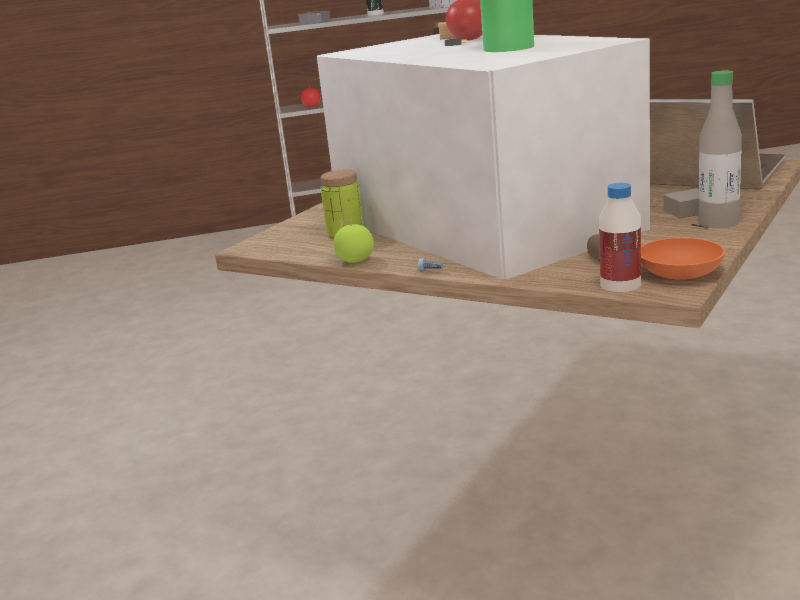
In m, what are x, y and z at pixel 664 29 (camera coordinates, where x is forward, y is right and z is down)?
(4.072, 1.166, -1.192)

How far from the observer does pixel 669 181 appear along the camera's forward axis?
1.66m

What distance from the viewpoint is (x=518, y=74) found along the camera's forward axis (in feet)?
4.02

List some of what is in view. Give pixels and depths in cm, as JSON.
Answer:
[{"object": "jar", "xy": [341, 200], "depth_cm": 153.1}]

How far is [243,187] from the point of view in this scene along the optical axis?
3.95m

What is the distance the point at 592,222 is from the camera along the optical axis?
1372 mm

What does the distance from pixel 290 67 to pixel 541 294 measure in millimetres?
2809

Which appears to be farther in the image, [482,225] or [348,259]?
[348,259]

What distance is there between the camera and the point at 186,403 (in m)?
2.48

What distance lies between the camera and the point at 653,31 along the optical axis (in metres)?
4.07

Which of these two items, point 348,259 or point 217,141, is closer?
point 348,259

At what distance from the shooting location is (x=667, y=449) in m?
2.03

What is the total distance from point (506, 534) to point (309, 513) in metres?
0.42

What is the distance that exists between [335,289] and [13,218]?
5.054ft

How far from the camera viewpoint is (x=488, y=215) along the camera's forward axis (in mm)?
1292

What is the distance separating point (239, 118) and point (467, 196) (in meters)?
2.71

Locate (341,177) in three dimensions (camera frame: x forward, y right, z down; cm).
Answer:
(152.2, -9.6, -20.2)
